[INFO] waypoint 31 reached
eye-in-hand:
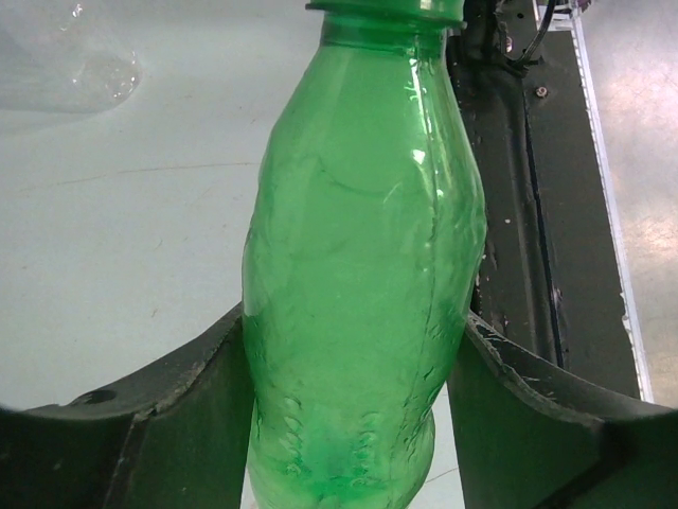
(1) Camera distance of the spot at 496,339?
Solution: Approx. 10.7 cm
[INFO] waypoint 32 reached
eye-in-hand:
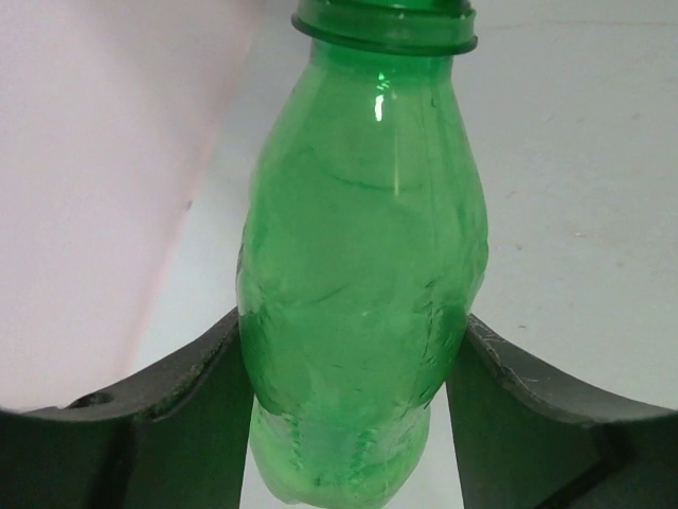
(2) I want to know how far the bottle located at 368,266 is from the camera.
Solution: Approx. 8.5 cm
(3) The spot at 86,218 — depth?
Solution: Approx. 62.6 cm
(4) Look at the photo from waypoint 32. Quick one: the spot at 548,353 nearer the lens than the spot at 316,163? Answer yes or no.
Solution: No
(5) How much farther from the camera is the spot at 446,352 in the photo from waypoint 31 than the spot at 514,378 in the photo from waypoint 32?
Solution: 2.4 cm
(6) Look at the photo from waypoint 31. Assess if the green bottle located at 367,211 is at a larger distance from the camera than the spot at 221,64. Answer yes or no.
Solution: No
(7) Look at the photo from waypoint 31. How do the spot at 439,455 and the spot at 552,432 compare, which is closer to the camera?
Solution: The spot at 552,432
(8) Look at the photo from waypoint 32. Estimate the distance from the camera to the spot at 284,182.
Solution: Approx. 8.5 cm
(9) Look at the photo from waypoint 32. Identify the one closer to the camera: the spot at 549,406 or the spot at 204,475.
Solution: The spot at 549,406
